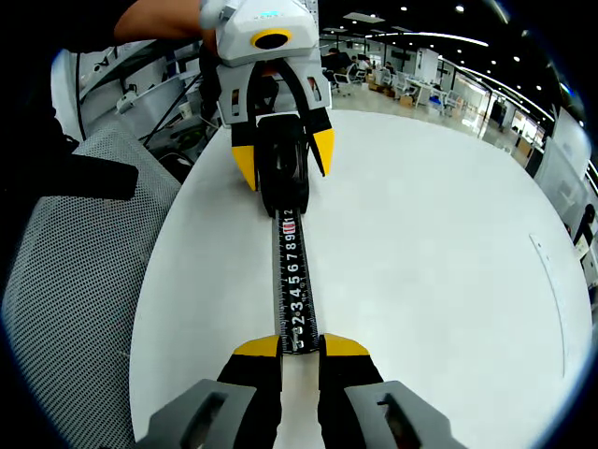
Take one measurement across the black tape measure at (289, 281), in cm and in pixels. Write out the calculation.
Actual size ~ 2.1 cm
Opposite edges: (279, 283), (308, 279)
Size in the image = sqrt((308 - 279)**2 + (283 - 279)**2) = 29 px
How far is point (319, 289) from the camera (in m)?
0.15
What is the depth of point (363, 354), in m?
0.08
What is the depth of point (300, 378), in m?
0.11
